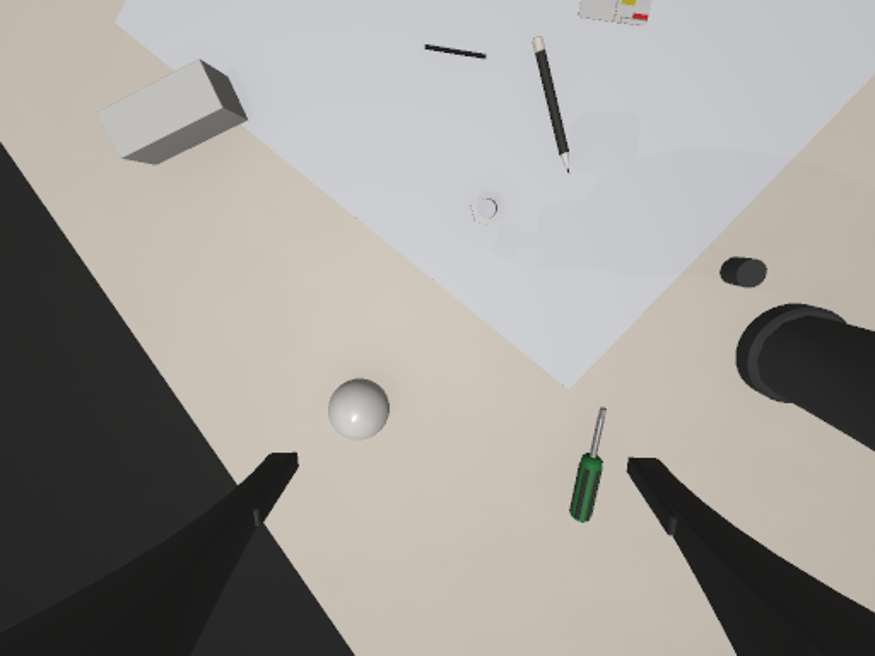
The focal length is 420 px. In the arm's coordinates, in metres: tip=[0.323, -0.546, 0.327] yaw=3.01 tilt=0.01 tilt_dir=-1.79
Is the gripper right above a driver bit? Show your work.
Driver bit: at (455, 52)
Spot straight below the gripper: (458, 283)
Offset right in the picture ≈ -0.002 m
Offset up in the picture ≈ 0.189 m
Picture right, in the arm's axes = (cos(yaw), sin(yaw)) = (cos(3.01), sin(3.01)) = (-0.991, 0.131)
Picture up, in the arm's axes = (-sin(yaw), cos(yaw)) = (-0.131, -0.991)
Move = offset right · picture right + offset up · picture up = -0.002 · (-0.991, 0.131) + 0.189 · (-0.131, -0.991) = (-0.023, -0.188) m
New position = tip + move = (0.323, -0.546) + (-0.023, -0.188) = (0.300, -0.734) m
Length of the move = √((-0.023)² + (-0.188)²) = 0.189 m
Lined up (within 0.02 m)? 0.189 ≥ 0.02, so no
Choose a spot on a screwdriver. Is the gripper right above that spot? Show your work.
Screwdriver: at (588, 477)
Spot straight below the gripper: (458, 283)
Offset right in the picture ≈ 0.126 m
Offset up in the picture ≈ -0.188 m
Picture right, in the arm's axes = (cos(yaw), sin(yaw)) = (cos(3.01), sin(3.01)) = (-0.991, 0.131)
Picture up, in the arm's axes = (-sin(yaw), cos(yaw)) = (-0.131, -0.991)
Move = offset right · picture right + offset up · picture up = 0.126 · (-0.991, 0.131) + (-0.188) · (-0.131, -0.991) = (-0.100, 0.203) m
New position = tip + move = (0.323, -0.546) + (-0.100, 0.203) = (0.223, -0.343) m
Length of the move = √((-0.100)² + 0.203²) = 0.226 m
Lined up (within 0.02 m)? 0.226 ≥ 0.02, so no
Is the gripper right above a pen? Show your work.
Pen: at (551, 99)
Spot straight below the gripper: (458, 283)
Offset right in the picture ≈ 0.076 m
Offset up in the picture ≈ 0.150 m
Picture right, in the arm's axes = (cos(yaw), sin(yaw)) = (cos(3.01), sin(3.01)) = (-0.991, 0.131)
Picture up, in the arm's axes = (-sin(yaw), cos(yaw)) = (-0.131, -0.991)
Move = offset right · picture right + offset up · picture up = 0.076 · (-0.991, 0.131) + 0.150 · (-0.131, -0.991) = (-0.095, -0.139) m
New position = tip + move = (0.323, -0.546) + (-0.095, -0.139) = (0.228, -0.685) m
Length of the move = √((-0.095)² + (-0.139)²) = 0.168 m
Lined up (within 0.02 m)? 0.168 ≥ 0.02, so no
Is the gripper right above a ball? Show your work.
Ball: at (358, 409)
Spot straight below the gripper: (458, 283)
Offset right in the picture ≈ -0.089 m
Offset up in the picture ≈ -0.100 m
Picture right, in the arm's axes = (cos(yaw), sin(yaw)) = (cos(3.01), sin(3.01)) = (-0.991, 0.131)
Picture up, in the arm's axes = (-sin(yaw), cos(yaw)) = (-0.131, -0.991)
Move = offset right · picture right + offset up · picture up = -0.089 · (-0.991, 0.131) + (-0.100) · (-0.131, -0.991) = (0.101, 0.087) m
New position = tip + move = (0.323, -0.546) + (0.101, 0.087) = (0.424, -0.459) m
Length of the move = √(0.101² + 0.087²) = 0.133 m
Lined up (within 0.02 m)? 0.133 ≥ 0.02, so no
